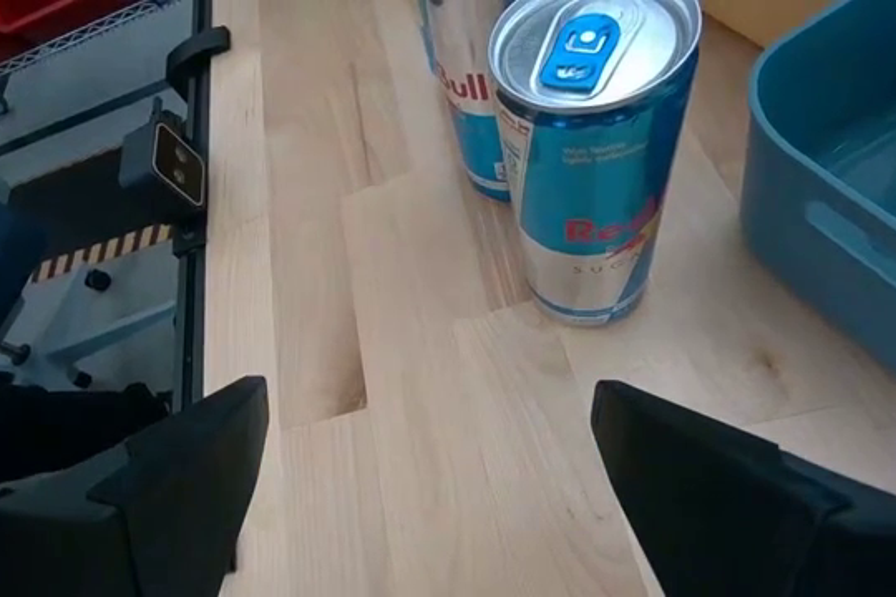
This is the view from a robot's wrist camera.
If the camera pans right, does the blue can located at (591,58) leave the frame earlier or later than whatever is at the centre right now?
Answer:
later
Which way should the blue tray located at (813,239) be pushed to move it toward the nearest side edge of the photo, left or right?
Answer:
right
